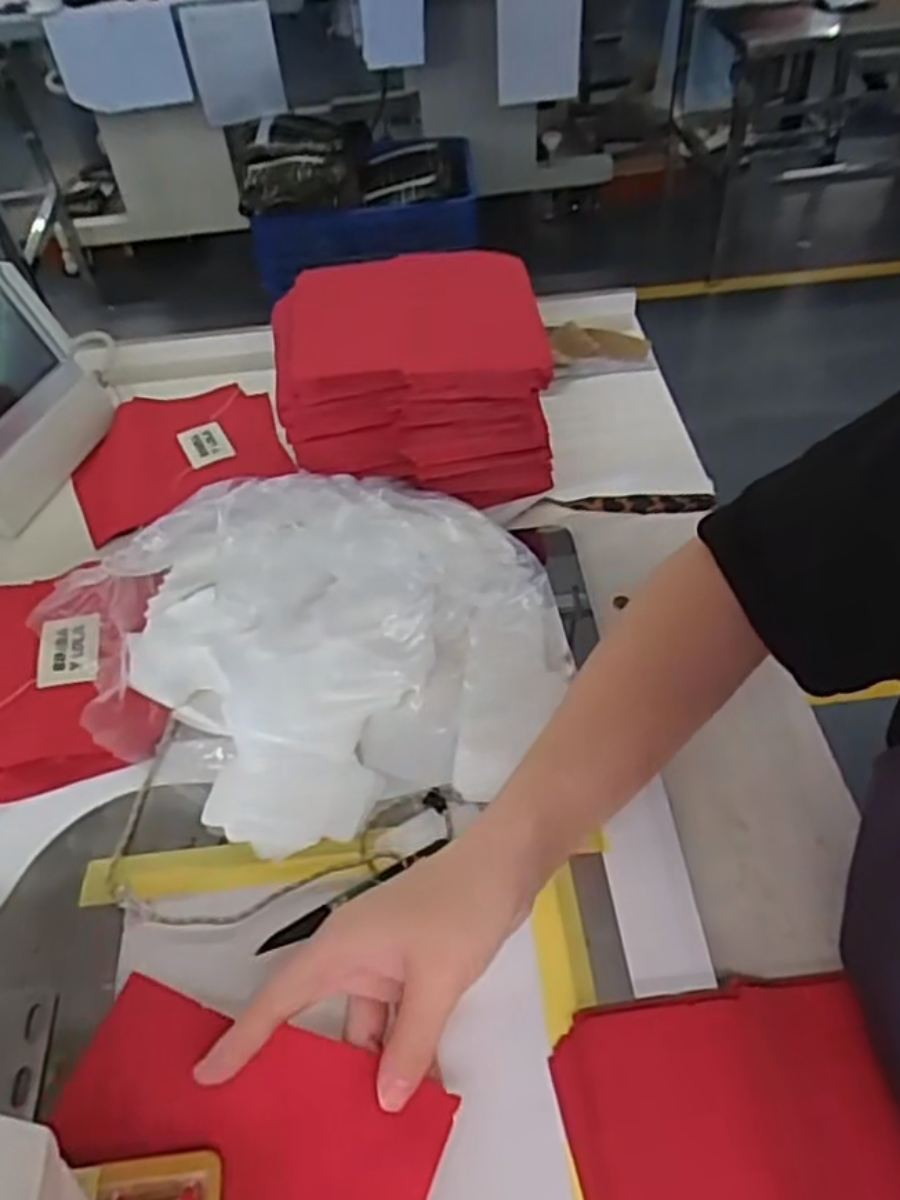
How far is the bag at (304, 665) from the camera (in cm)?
49.2
